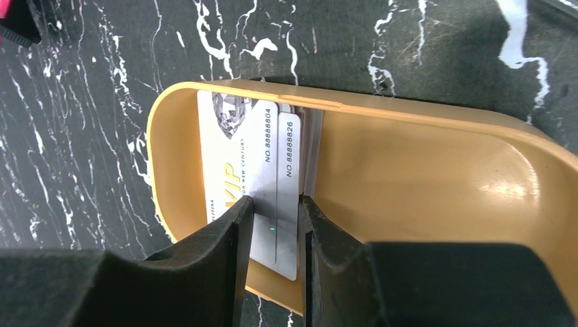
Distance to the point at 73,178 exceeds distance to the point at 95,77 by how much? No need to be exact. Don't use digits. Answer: eight centimetres
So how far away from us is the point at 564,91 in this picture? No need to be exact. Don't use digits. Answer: ten centimetres
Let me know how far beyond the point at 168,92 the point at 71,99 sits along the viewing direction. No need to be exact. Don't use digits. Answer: thirteen centimetres
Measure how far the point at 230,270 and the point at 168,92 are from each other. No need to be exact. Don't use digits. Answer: nine centimetres
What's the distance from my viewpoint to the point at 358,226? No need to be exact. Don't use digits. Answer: fifteen centimetres
